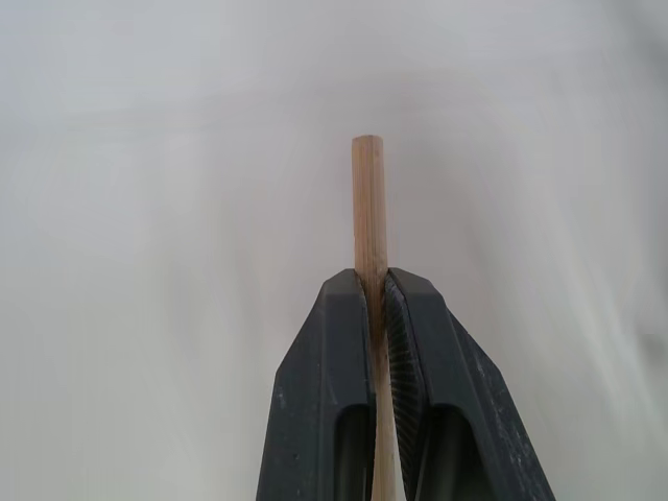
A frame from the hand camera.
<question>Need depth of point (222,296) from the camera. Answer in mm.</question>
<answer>about 149 mm</answer>
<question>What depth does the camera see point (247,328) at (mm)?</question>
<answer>about 144 mm</answer>
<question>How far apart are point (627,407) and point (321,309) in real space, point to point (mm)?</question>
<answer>about 126 mm</answer>
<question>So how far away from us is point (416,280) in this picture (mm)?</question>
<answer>about 87 mm</answer>
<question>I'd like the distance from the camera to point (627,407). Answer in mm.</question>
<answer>about 138 mm</answer>
